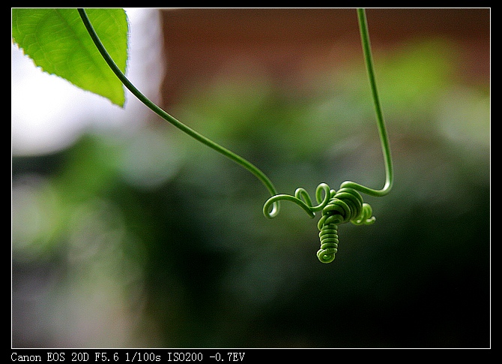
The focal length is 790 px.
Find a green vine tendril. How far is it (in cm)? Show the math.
Pixel: (325, 195)
Edge pixels: (78, 10), (375, 218)
Apparent size = sqrt((375 - 78)^2 + (218 - 10)^2) = 363 px
Physical size ≈ 10.3 cm
Depth = focal length * physical size / apparent size = 790 * 10.3 / 363 = 22.4 cm
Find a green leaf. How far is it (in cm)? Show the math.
Pixel: (75, 46)
Edge pixels: (12, 17), (124, 68)
Apparent size = sqrt((124 - 12)^2 + (68 - 17)^2) = 123 px
Physical size ≈ 3.5 cm
Depth = focal length * physical size / apparent size = 790 * 3.5 / 123 = 22.5 cm
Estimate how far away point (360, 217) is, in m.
0.23
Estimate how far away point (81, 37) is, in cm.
22.5
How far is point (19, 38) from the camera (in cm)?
22.3
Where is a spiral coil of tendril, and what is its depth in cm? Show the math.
Pixel: (330, 213)
Edge pixels: (266, 203), (374, 221)
Apparent size = sqrt((374 - 266)^2 + (221 - 203)^2) = 109 px
Physical size ≈ 3.1 cm
Depth = focal length * physical size / apparent size = 790 * 3.1 / 109 = 22.5 cm
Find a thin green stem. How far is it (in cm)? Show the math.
Pixel: (174, 119)
Edge pixels: (78, 10), (279, 206)
Apparent size = sqrt((279 - 78)^2 + (206 - 10)^2) = 281 px
Physical size ≈ 7.5 cm
Depth = focal length * physical size / apparent size = 790 * 7.5 / 281 = 21.1 cm
